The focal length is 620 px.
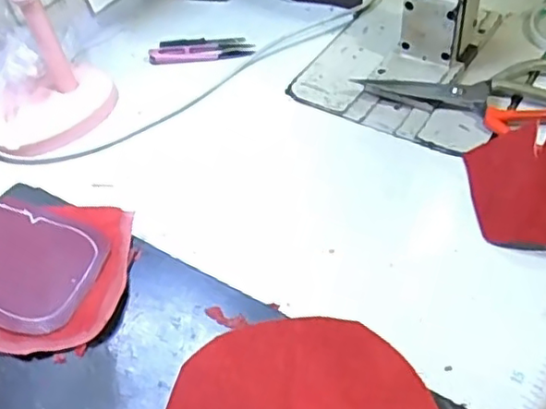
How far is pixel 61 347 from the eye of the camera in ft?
1.209

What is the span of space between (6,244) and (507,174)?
346mm

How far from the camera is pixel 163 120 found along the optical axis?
1.790ft

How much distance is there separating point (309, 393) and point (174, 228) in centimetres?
17.4

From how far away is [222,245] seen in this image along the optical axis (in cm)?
44.3

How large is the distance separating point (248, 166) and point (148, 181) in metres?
0.081

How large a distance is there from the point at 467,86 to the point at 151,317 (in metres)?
0.314

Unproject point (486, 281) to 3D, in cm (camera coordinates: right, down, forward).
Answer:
(13.9, 5.0, 41.1)

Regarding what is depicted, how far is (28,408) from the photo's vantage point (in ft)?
1.149

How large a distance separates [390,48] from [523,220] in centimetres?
22.9

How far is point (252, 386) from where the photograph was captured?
0.343m

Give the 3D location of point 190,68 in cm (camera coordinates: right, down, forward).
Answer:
(-7.9, -13.1, 59.4)

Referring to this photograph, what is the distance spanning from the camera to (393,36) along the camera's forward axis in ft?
1.943

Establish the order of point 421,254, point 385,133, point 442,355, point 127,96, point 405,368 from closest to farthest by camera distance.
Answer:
point 405,368 → point 442,355 → point 421,254 → point 385,133 → point 127,96

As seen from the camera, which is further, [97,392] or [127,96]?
[127,96]

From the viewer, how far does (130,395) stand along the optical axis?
1.139 feet

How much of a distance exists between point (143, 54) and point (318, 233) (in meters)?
0.284

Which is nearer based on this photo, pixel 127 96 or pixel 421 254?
pixel 421 254

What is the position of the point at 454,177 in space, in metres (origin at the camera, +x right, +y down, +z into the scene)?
(0.134, -0.020, 0.467)

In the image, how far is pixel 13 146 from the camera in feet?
1.724

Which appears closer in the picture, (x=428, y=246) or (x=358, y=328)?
(x=358, y=328)

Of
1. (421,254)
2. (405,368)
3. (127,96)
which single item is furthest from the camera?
(127,96)

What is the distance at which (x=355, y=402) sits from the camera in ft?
1.088
